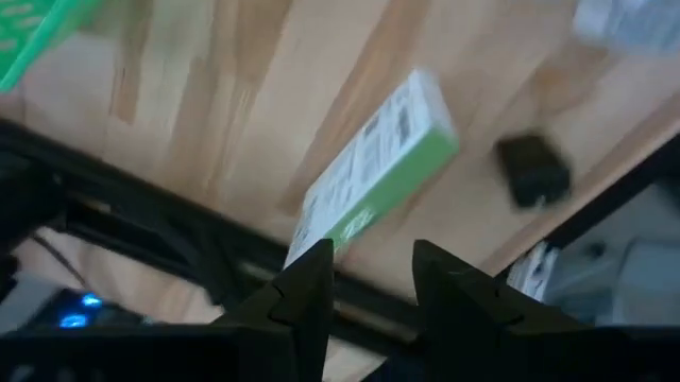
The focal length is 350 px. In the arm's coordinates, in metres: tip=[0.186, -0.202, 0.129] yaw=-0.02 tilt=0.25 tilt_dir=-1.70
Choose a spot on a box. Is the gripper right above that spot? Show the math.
Box: pixel (402, 146)
Where the gripper would land: (369, 179)
Offset right in the picture ≈ 0.013 m
Offset up in the picture ≈ 0.015 m
Picture right, in the arm's axes = (cos(yaw), sin(yaw)) = (cos(-0.02), sin(-0.02)) = (1.000, -0.020)
Picture up, in the arm's axes = (-sin(yaw), cos(yaw)) = (0.020, 1.000)
Move = offset right × picture right + offset up × picture up = 0.013 × (1.000, -0.020) + 0.015 × (0.020, 1.000) = (0.013, 0.015) m
New position = tip + move = (0.186, -0.202) + (0.013, 0.015) = (0.199, -0.187) m
Distance to move = √(0.013² + 0.015²) = 0.01985 m
Lined up (within 0.02 m)? 0.01985 < 0.02, so yes
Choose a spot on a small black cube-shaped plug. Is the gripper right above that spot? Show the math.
Small black cube-shaped plug: pixel (534, 169)
Where the gripper would land: (369, 179)
Offset right in the picture ≈ 0.089 m
Offset up in the picture ≈ -0.014 m, ignoring height (the point only appears above the landing spot because of the viewpoint)
Picture right, in the arm's axes = (cos(yaw), sin(yaw)) = (cos(-0.02), sin(-0.02)) = (1.000, -0.020)
Picture up, in the arm's axes = (-sin(yaw), cos(yaw)) = (0.020, 1.000)
Move = offset right × picture right + offset up × picture up = 0.089 × (1.000, -0.020) + (-0.014) × (0.020, 1.000) = (0.089, -0.016) m
New position = tip + move = (0.186, -0.202) + (0.089, -0.016) = (0.275, -0.218) m
Distance to move = √(0.089² + (-0.016)²) = 0.090 m
Lined up (within 0.02 m)? 0.090 ≥ 0.02, so no
